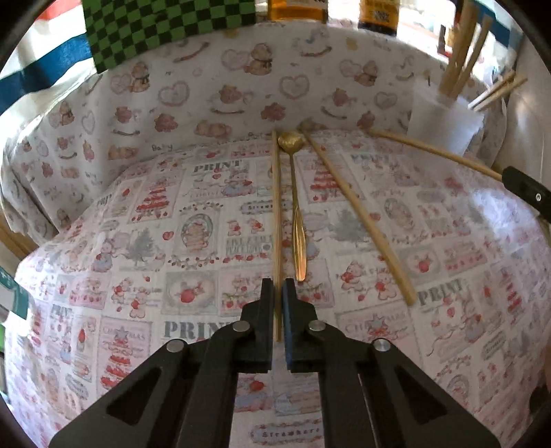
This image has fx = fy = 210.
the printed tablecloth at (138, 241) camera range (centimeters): 16.1
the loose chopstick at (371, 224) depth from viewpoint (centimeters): 15.9
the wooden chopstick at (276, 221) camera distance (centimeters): 16.5
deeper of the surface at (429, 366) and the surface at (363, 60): surface at (363, 60)
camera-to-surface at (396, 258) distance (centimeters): 13.9
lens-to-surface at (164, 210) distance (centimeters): 18.1
